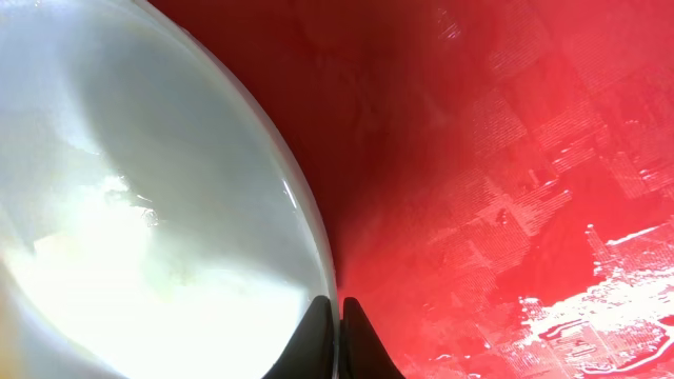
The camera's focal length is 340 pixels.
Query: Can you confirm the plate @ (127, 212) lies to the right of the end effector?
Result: no
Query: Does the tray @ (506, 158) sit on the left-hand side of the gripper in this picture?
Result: no
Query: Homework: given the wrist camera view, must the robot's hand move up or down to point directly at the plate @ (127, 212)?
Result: up
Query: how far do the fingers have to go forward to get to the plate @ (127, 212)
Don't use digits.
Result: three centimetres
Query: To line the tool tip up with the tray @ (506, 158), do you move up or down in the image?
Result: up
